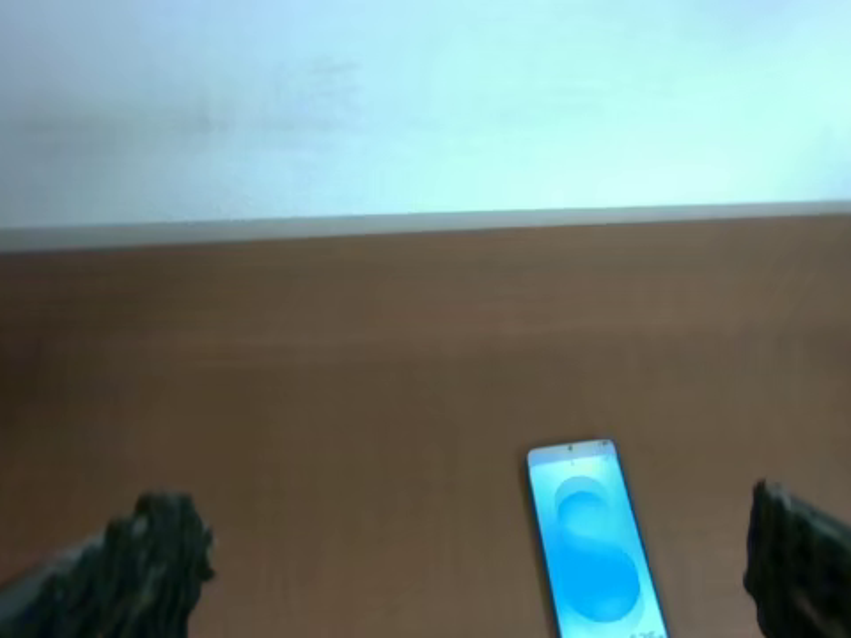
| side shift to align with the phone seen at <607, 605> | Right by 9.0cm. |
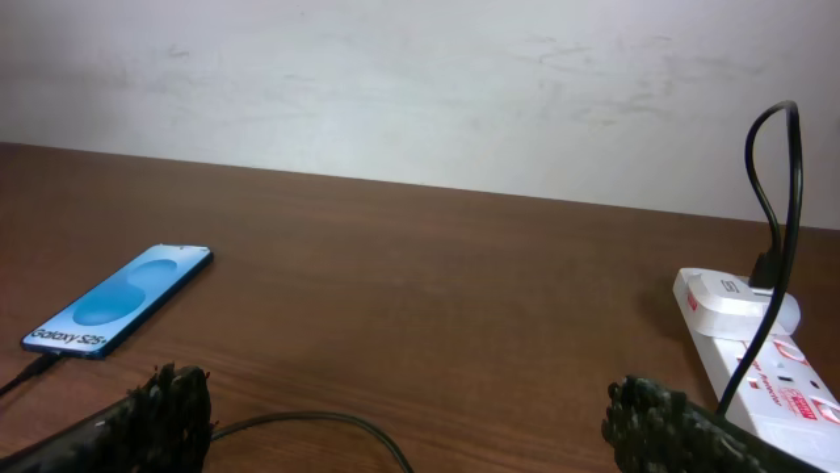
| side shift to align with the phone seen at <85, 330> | Left by 27.1cm. |
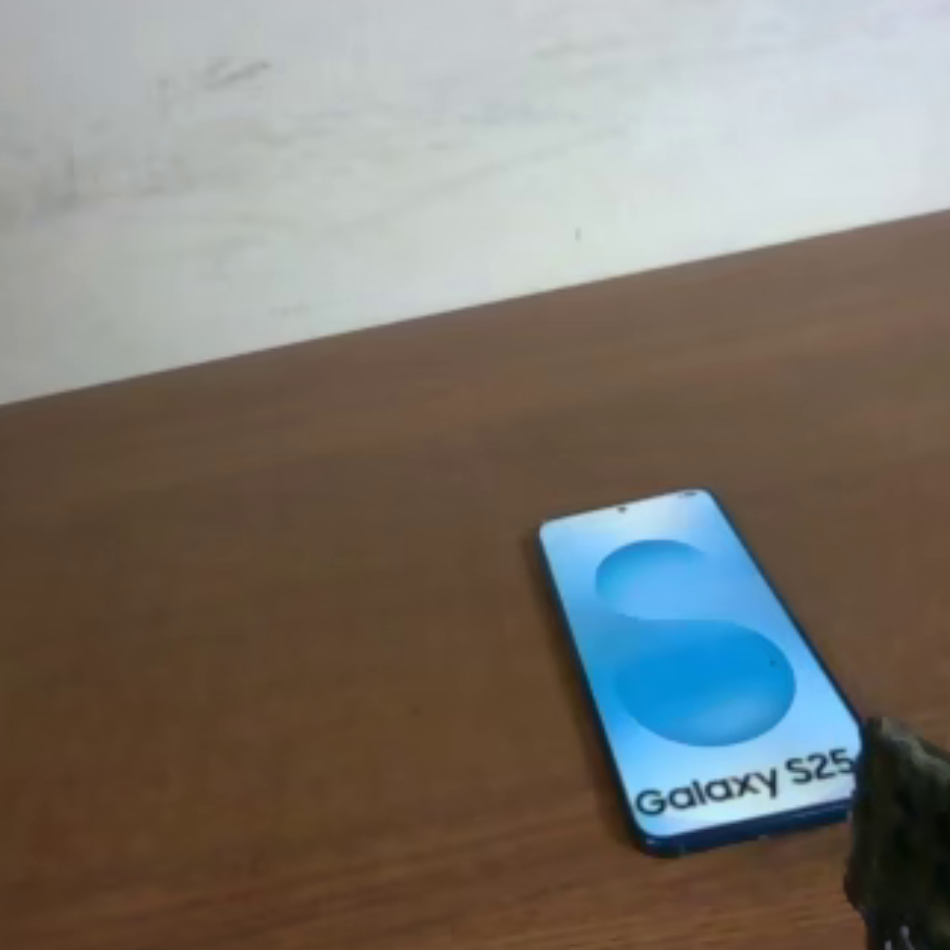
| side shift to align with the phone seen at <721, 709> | Right by 10.0cm. |
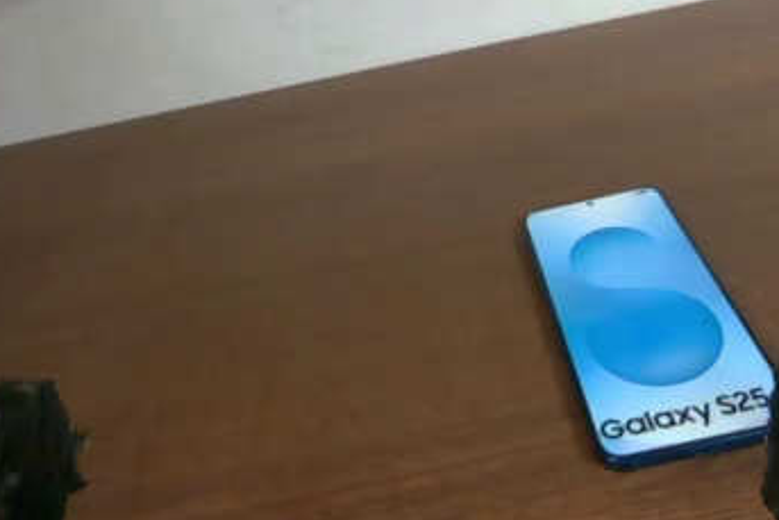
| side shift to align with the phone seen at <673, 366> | Right by 10.1cm. |
